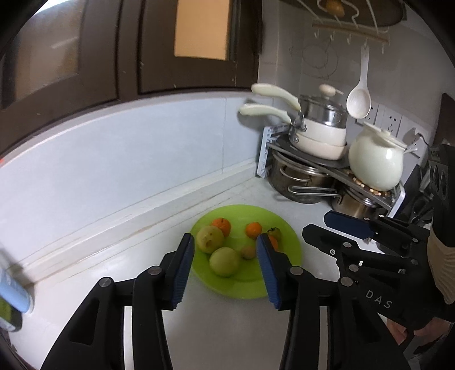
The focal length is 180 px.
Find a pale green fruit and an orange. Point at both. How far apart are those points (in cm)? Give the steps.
Pale green fruit: pixel (210, 238), depth: about 28.5 cm
Orange: pixel (222, 225), depth: about 32.9 cm
Difference across the image: about 2.5 cm
Depth difference = 32.9 - 28.5 = 4.4 cm
Distance = sqrt(difference across the image^2 + depth difference^2) = sqrt(2.5^2 + 4.4^2) = 5.1 cm
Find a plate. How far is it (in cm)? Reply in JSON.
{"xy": [247, 287], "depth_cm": 25.3}
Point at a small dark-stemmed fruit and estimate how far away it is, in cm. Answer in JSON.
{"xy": [275, 233], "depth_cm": 32.7}
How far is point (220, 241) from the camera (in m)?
0.294
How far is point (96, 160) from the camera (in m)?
0.231
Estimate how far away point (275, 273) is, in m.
0.079
